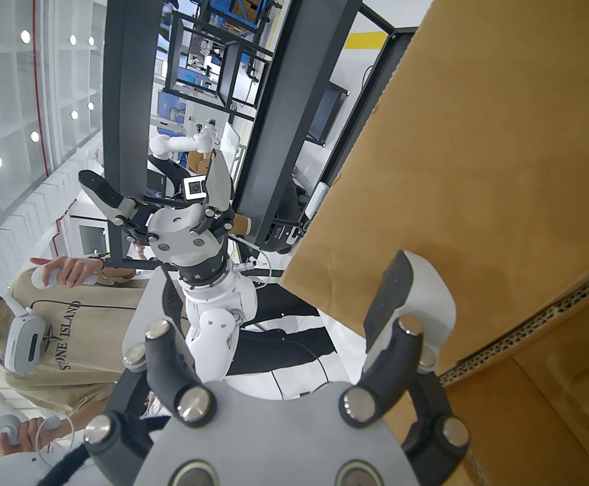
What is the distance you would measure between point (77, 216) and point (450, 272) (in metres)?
5.068

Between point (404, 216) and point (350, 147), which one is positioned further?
point (350, 147)

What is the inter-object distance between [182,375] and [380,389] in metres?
0.057

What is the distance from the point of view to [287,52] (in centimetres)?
56.2

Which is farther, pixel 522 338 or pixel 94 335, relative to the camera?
pixel 94 335

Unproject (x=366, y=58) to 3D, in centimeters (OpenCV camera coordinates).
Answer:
(51.9, -123.6, 140.1)

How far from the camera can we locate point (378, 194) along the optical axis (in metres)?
0.107

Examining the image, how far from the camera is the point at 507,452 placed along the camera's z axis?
123 mm

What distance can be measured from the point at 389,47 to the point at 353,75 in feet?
3.339

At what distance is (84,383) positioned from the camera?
652 millimetres

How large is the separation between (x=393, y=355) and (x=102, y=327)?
852mm

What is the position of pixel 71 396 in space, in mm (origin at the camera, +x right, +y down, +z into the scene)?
(-689, 481, 647)

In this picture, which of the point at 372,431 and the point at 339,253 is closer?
the point at 372,431

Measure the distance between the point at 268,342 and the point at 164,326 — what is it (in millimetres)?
829

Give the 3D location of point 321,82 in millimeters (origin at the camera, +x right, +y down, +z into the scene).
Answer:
(62, -309, 411)

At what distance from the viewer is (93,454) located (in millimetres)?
52

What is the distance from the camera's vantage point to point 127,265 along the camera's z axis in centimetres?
52.0

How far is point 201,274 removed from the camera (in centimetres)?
27.1

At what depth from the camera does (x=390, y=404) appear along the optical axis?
0.200 feet

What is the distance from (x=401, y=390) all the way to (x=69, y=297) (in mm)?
916

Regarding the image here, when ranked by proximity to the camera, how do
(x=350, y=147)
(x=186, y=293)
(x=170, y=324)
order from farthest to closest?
(x=350, y=147) > (x=186, y=293) > (x=170, y=324)

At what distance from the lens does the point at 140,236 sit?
22.7cm

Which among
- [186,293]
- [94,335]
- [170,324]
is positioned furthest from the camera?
[94,335]
